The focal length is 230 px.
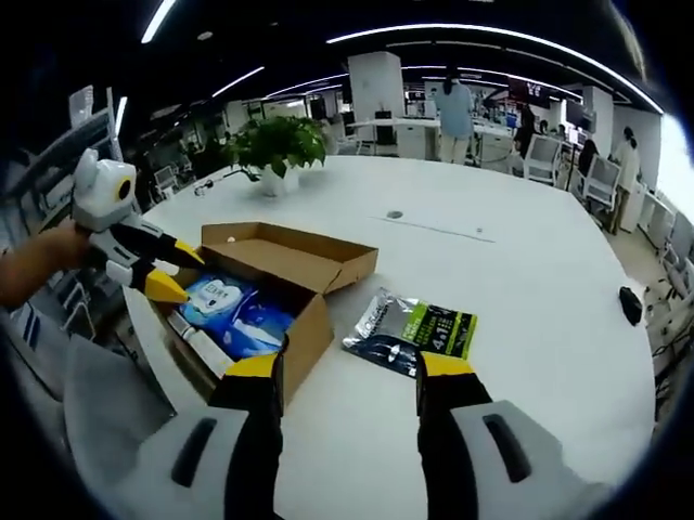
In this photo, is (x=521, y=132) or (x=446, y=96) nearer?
(x=521, y=132)

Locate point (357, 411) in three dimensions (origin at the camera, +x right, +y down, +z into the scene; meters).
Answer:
(0.010, 0.174, 0.213)

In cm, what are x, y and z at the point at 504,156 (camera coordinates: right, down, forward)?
(193.2, -122.9, 214.0)

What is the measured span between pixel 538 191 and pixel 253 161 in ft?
3.430

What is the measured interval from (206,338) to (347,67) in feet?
21.248

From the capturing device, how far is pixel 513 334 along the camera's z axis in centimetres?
25.0

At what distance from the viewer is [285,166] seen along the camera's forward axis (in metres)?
0.645

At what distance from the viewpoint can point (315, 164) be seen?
1.088 meters

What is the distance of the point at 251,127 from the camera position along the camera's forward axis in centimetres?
60.4

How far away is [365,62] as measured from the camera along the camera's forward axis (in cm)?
408.2

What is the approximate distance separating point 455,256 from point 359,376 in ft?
0.936

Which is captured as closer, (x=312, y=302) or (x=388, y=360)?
(x=312, y=302)

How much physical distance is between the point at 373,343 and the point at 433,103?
568.5cm

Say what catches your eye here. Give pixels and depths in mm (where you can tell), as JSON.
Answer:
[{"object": "blue pack", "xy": [233, 309], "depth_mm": 292}, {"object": "box", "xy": [325, 265]}, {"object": "potted plant", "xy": [277, 146], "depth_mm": 634}]

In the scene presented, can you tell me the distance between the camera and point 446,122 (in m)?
2.161

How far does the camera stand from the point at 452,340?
0.266 m

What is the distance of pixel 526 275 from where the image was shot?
330 millimetres

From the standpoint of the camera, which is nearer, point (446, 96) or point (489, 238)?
point (489, 238)
